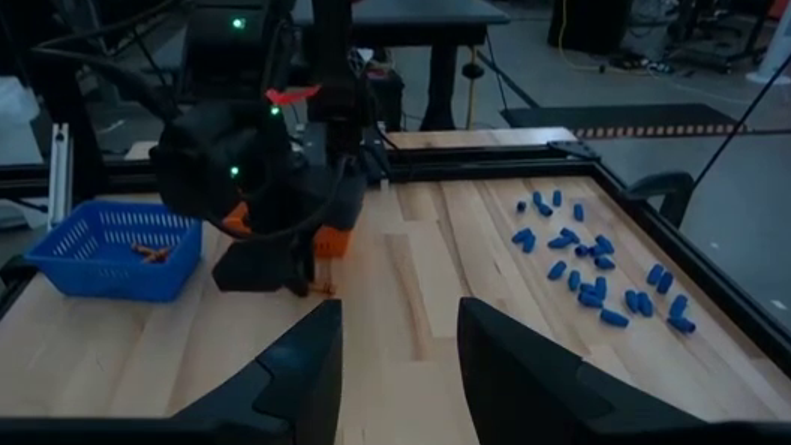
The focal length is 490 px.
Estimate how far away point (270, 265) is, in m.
0.41
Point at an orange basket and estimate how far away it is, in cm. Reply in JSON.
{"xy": [336, 243], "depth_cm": 55.2}
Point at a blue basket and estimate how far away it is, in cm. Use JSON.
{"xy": [80, 270], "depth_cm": 48.0}
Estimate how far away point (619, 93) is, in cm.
345.4
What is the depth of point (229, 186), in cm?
34.4
